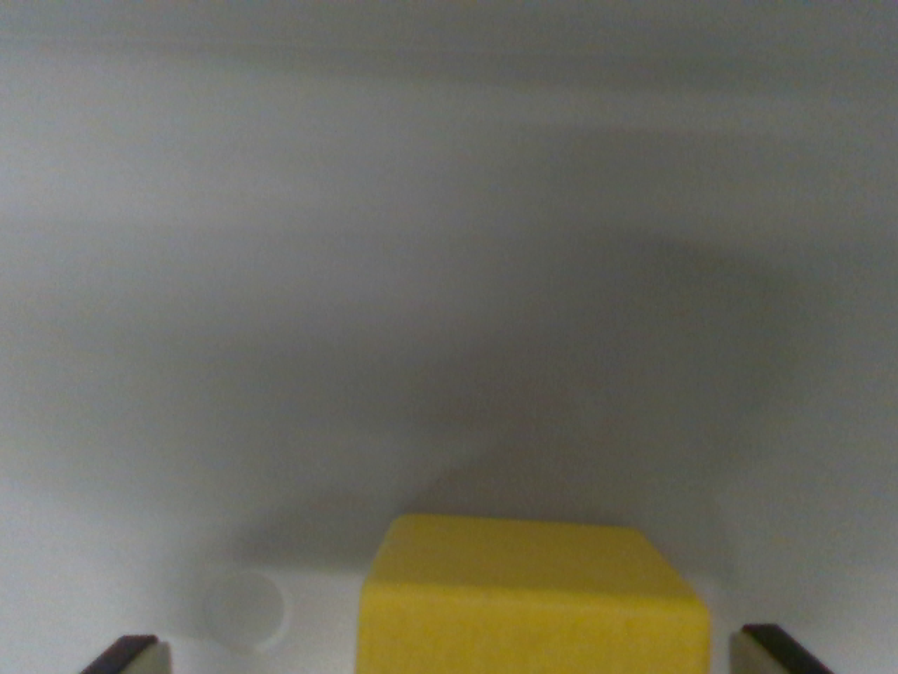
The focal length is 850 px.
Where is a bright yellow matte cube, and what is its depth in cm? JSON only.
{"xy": [466, 596], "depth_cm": 11.0}
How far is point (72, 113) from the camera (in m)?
0.150
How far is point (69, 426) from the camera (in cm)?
15.2
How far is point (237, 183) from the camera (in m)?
0.151
